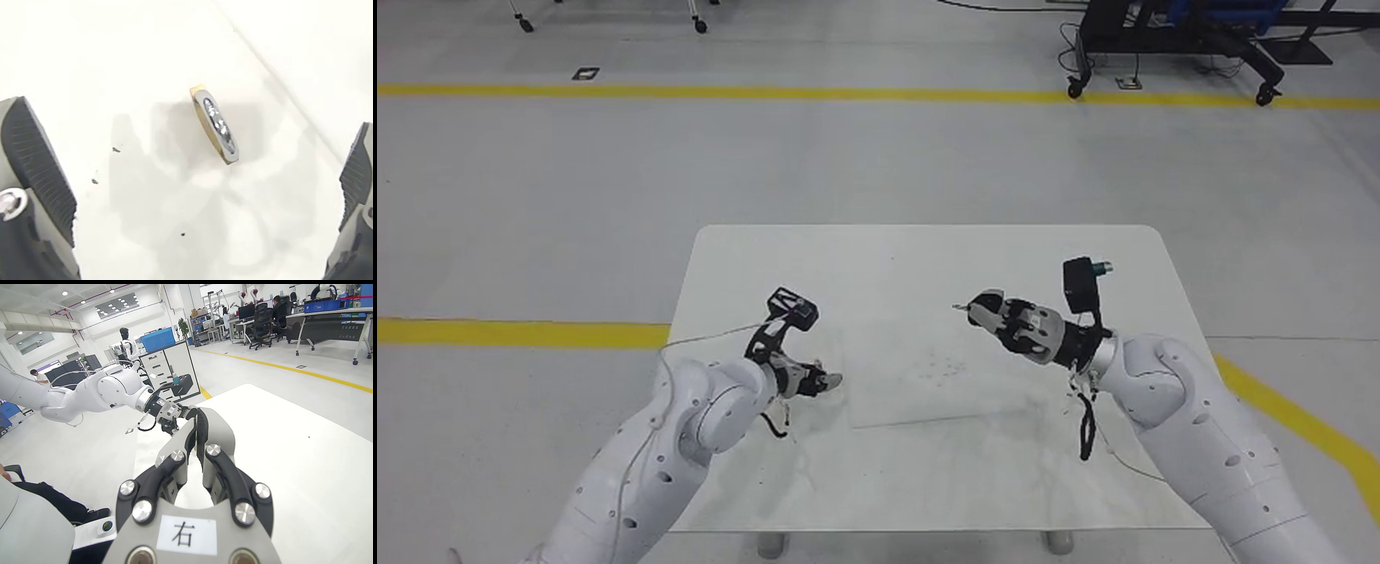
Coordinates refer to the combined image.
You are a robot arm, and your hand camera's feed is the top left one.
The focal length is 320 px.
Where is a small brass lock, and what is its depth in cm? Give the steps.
Position in the image: (219, 128)
Endpoints: (195, 86), (233, 162)
Size in pixels = √((233 − 195)² + (162 − 86)²) = 85 px
Actual size ≈ 5.1 cm
Distance from the camera = focal length × actual size ÷ size in pixels = 320 × 5.1 ÷ 85 = 19.2 cm
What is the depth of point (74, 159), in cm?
19.6
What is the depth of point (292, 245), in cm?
20.1
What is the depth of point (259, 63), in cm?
19.9
